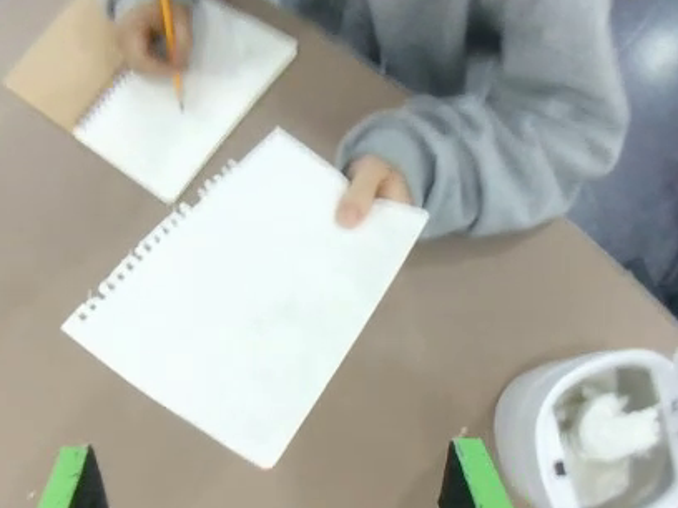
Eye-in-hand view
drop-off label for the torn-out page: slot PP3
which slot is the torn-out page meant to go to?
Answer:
the torn-out page should go to slot PP3.
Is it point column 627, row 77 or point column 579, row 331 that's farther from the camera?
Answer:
point column 627, row 77
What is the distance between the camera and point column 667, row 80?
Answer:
1601 mm
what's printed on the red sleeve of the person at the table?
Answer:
the sleeve is grey, with no print visible
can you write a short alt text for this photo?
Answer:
someone in a grey sweatshirt sits at a brownish table, one hand on a loose blank page and the other holding a pencil over a notepad.
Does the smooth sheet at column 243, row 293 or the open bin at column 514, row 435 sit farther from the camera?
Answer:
the open bin
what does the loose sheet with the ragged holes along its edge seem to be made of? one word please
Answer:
paper
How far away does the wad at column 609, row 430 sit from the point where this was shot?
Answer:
401 mm
